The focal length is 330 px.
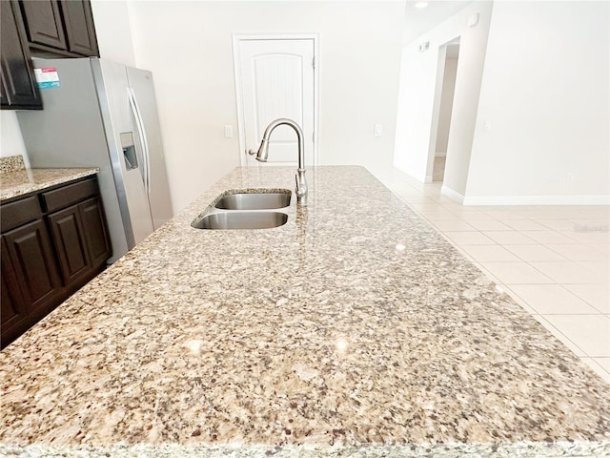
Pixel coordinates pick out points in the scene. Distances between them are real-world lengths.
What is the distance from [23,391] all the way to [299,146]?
1.21m

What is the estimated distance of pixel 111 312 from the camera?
2.22ft

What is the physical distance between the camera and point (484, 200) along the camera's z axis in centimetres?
462

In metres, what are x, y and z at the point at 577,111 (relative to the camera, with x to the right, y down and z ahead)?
(3.47, -1.50, 4.23)

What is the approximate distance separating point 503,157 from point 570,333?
10.2 ft

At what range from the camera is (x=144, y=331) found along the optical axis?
0.61 meters

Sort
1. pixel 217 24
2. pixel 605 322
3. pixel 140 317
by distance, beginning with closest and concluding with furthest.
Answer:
pixel 140 317 < pixel 605 322 < pixel 217 24

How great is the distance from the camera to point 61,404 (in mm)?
458

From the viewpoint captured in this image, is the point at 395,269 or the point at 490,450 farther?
the point at 395,269

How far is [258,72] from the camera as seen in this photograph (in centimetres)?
354

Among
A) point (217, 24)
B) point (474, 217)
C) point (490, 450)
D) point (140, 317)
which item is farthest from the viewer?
point (474, 217)

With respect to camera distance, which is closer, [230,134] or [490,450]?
[490,450]

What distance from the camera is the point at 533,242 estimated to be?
10.9 feet

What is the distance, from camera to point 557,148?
172 inches

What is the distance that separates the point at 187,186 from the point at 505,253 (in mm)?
3388

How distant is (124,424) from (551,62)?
541 centimetres

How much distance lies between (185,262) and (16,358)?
1.31 ft

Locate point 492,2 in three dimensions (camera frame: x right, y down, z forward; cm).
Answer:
(218, -263, 386)

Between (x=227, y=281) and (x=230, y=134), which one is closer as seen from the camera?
(x=227, y=281)

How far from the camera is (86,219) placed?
2.46 metres

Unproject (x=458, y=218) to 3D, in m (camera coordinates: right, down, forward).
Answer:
(1.90, -0.12, 4.09)

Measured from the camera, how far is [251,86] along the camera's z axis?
3.57 m

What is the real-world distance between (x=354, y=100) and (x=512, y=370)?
349cm
